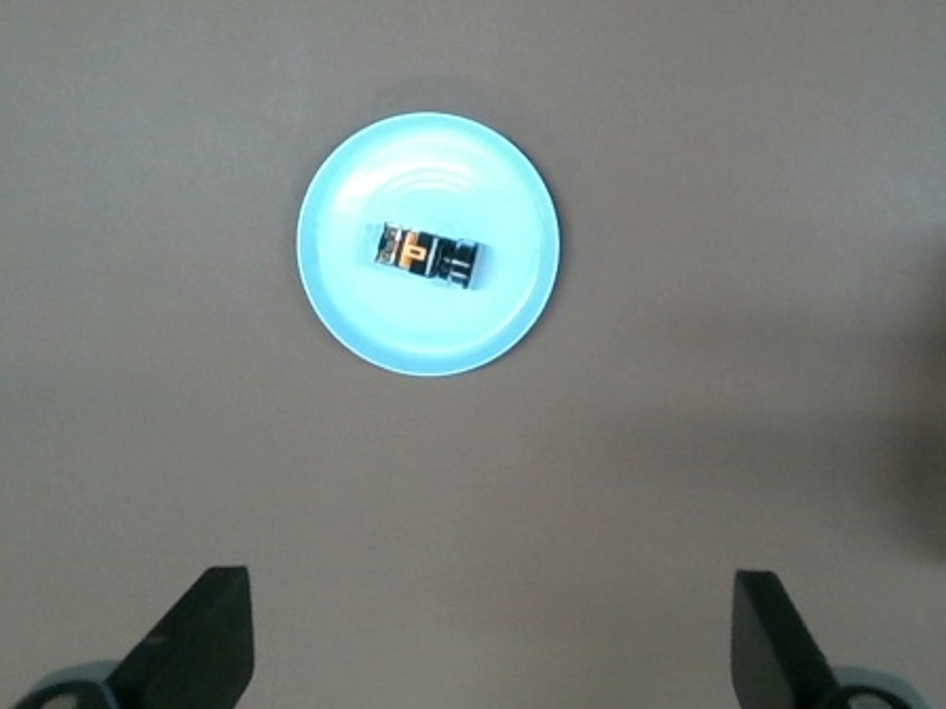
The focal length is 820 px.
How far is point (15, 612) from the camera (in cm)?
62.8
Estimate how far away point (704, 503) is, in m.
0.611
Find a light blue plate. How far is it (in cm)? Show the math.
Position in the image: (444, 176)
Edges: (428, 112), (428, 374)
Span in the image = 374 - 112 = 262 px
Physical span: about 18.6 cm
Depth = focal length * physical span / span in the image = 820 * 18.6 / 262 = 58.2 cm
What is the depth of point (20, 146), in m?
0.594
